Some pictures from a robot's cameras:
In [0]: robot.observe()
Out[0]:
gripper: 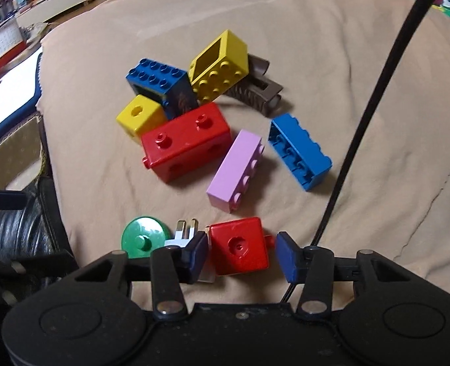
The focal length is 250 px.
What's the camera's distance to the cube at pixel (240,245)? 14.5 centimetres
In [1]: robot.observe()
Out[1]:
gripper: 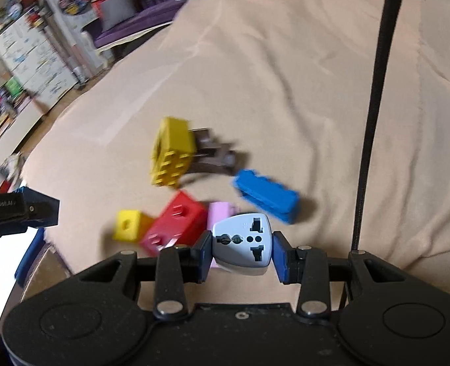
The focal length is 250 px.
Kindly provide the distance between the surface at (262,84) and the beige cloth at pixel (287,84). 3.8 centimetres
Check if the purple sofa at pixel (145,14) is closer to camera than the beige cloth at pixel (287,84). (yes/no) no
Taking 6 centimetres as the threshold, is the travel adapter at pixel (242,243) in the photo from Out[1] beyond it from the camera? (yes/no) yes
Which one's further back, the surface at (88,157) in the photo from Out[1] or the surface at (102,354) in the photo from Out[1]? the surface at (88,157) in the photo from Out[1]
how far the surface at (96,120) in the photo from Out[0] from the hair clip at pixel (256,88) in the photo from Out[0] 20.5 centimetres
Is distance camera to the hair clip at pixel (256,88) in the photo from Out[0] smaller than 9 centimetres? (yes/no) no
